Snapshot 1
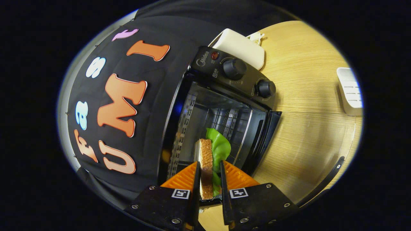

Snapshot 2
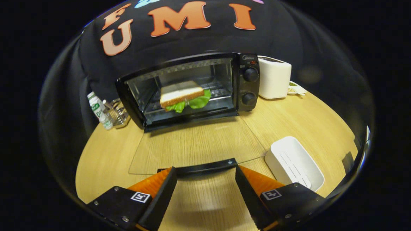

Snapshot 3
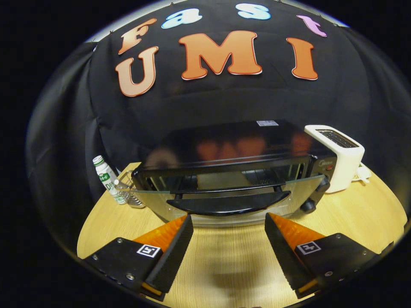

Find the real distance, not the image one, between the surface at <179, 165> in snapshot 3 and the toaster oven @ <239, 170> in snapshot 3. The distance is about 7.9cm.
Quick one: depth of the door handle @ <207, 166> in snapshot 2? About 16.3cm.
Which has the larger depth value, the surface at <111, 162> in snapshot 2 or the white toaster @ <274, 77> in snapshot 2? The white toaster @ <274, 77> in snapshot 2.
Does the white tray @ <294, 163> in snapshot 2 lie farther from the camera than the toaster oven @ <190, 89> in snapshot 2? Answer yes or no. no
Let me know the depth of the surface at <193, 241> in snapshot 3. Approximately 24.4cm.
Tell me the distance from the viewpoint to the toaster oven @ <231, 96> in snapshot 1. I'd say 14.4cm.
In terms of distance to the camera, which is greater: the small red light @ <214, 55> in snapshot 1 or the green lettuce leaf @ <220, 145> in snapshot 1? The more distant is the green lettuce leaf.
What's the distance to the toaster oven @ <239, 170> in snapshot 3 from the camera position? Looks like 17.1cm.
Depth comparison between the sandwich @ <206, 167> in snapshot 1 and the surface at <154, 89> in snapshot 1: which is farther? The surface at <154, 89> in snapshot 1 is the farther one.
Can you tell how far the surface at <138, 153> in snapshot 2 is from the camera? Looks like 24.0cm.
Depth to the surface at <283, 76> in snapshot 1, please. I'd say 18.8cm.
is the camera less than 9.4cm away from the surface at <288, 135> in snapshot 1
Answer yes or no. no
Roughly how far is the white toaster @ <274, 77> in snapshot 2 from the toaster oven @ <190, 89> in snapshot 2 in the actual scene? About 27.2cm.
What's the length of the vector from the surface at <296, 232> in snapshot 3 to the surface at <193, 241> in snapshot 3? Approximately 23.7cm.
